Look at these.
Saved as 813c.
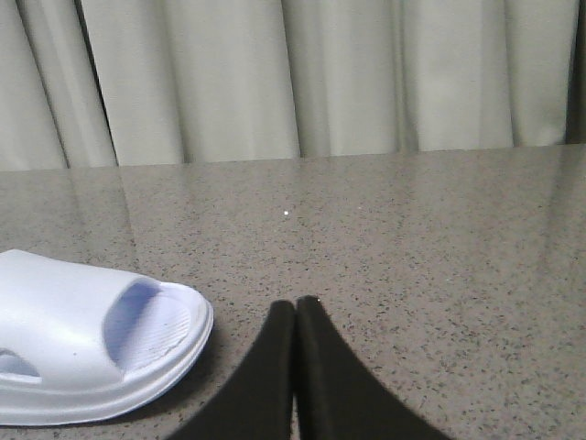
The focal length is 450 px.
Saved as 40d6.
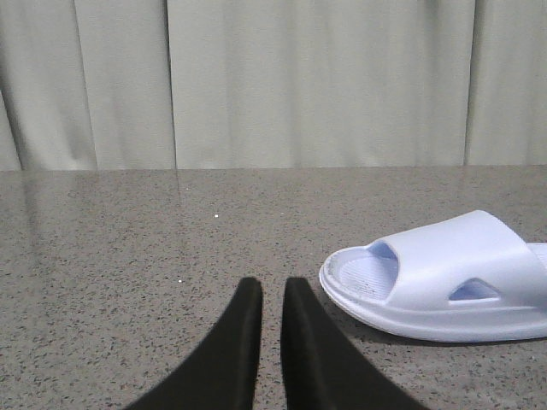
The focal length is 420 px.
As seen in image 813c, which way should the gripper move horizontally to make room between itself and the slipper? right
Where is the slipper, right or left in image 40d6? right
